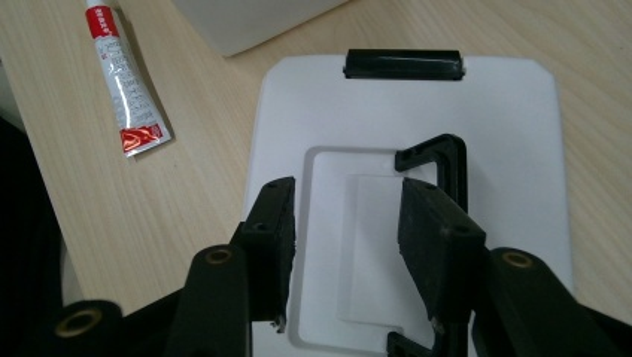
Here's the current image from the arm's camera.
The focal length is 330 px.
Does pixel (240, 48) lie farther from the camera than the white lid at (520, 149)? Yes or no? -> yes
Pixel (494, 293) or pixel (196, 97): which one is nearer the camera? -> pixel (494, 293)
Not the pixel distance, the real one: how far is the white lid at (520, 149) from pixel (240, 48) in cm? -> 19.1cm
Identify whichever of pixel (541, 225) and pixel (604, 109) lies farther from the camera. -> pixel (604, 109)
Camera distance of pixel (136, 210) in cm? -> 22.6cm
